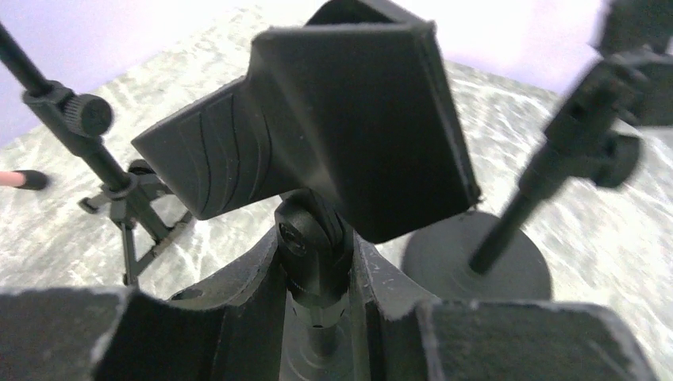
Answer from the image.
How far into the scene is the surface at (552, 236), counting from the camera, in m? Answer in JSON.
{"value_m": 0.300}

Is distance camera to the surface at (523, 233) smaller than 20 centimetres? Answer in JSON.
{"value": false}

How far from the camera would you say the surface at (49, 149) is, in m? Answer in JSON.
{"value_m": 0.380}

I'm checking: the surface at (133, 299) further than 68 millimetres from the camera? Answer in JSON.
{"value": false}

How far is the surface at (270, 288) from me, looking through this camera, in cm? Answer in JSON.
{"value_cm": 9.8}

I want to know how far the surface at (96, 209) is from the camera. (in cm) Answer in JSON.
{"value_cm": 32.2}

